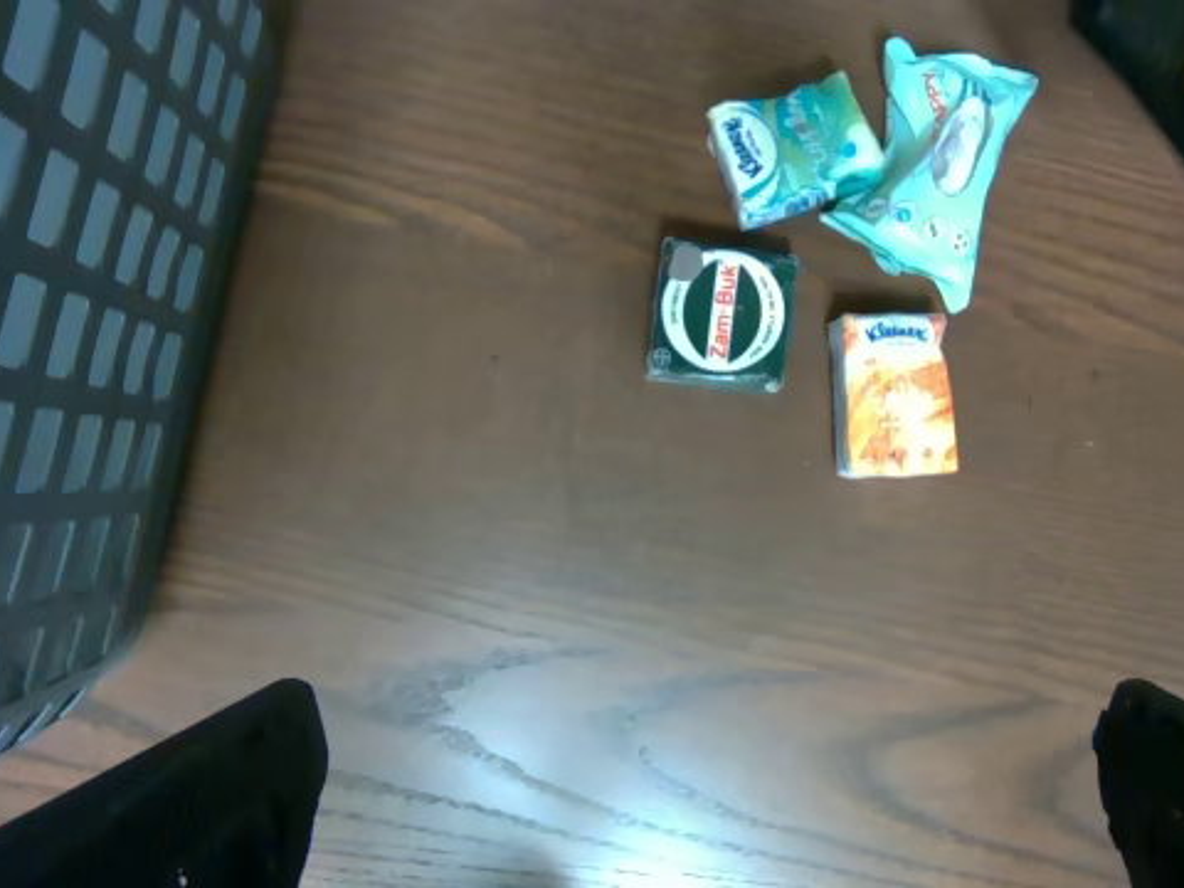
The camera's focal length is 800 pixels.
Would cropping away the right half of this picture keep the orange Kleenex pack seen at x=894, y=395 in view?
no
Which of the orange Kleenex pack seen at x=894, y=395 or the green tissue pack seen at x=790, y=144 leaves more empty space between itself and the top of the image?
the orange Kleenex pack
